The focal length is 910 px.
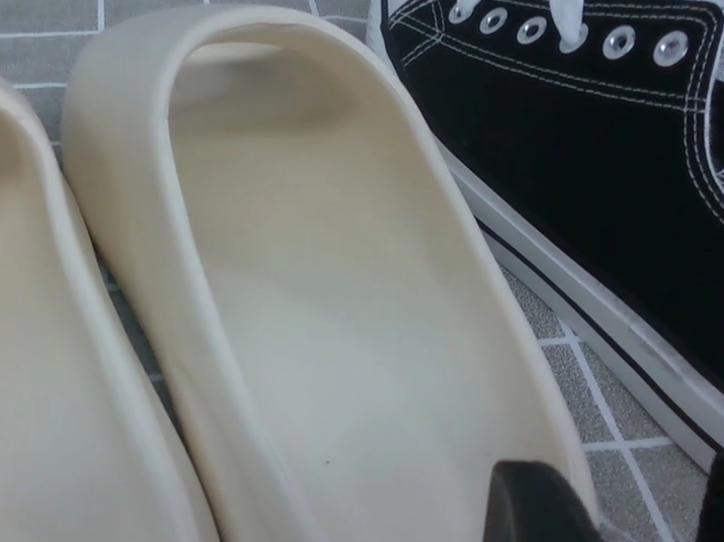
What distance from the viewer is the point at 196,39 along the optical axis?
24.5 cm

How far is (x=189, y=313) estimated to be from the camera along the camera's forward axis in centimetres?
21.6

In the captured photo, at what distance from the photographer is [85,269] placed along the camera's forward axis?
240 mm

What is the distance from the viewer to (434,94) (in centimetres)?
33.9

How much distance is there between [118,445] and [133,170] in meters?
0.071

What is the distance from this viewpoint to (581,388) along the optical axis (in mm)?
295

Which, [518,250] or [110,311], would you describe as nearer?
[110,311]

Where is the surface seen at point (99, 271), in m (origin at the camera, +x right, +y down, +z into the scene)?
(-0.081, 0.000, 0.277)

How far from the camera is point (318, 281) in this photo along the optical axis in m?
0.287

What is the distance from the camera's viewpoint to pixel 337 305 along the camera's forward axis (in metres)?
0.282

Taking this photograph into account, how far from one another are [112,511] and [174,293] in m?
0.056

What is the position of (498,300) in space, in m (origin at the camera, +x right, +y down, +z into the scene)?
(0.039, 0.009, 0.268)

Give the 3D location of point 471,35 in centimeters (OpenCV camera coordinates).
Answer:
(3.7, -8.1, 32.5)

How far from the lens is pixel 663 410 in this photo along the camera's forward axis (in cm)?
28.0

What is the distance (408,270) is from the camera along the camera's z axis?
28.4 centimetres

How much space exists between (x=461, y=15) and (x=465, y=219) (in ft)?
0.304

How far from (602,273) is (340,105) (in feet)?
0.319

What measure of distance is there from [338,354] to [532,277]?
8.2 cm
